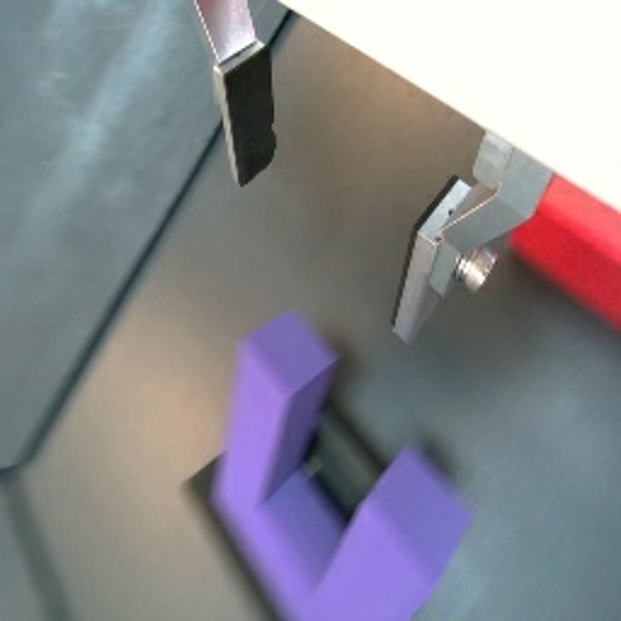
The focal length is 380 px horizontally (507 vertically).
Operator: Of pixel [428, 496] and pixel [139, 161], which has the smaller depth?
Robot: pixel [428, 496]
Operator: How much farther from the camera is pixel [462, 391] than pixel [435, 246], in millimetres? Number only.
Robot: 108
Operator: Pixel [321, 117] is how far from the camera, in millimetres? Number only.
Robot: 280
Operator: distance from camera to pixel [253, 476], in millimetres? Number only.
Robot: 183
Operator: Is pixel [238, 73] nearer than 79 millimeters to the camera or not?
Robot: no
